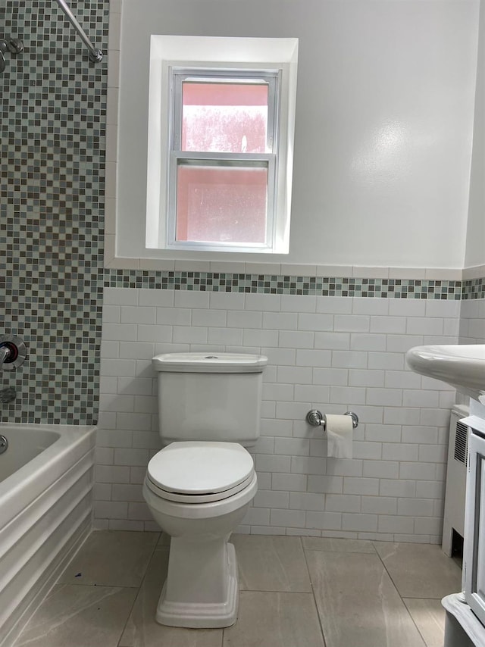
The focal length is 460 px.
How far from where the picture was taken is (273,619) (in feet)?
5.15

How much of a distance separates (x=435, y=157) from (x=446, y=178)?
0.11m

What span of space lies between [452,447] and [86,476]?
1646 millimetres

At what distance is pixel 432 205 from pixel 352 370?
84 centimetres

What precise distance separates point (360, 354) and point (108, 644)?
147 cm

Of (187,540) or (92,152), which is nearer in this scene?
(187,540)

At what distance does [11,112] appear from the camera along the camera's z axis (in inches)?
82.3

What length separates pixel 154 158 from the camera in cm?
223

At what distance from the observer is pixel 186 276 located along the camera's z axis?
6.98 ft

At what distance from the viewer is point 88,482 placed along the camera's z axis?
6.85ft

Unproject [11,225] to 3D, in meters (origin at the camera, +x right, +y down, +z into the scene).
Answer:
(-1.06, -0.45, 2.12)

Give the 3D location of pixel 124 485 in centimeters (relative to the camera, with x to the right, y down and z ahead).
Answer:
(-55, 76, 215)

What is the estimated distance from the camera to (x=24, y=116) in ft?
6.86

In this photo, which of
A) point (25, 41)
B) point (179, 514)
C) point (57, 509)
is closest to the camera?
point (179, 514)

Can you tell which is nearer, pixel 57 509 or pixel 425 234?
pixel 57 509

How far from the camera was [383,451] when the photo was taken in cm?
213

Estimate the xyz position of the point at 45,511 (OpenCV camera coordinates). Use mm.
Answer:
(-682, 651, 1591)

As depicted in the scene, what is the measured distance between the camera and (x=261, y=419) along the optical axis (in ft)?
6.98

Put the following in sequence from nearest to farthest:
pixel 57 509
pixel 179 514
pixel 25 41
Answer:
pixel 179 514 → pixel 57 509 → pixel 25 41

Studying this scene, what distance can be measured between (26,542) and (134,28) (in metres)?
2.14

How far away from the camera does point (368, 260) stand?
2.12 m

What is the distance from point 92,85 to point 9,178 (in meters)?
0.57
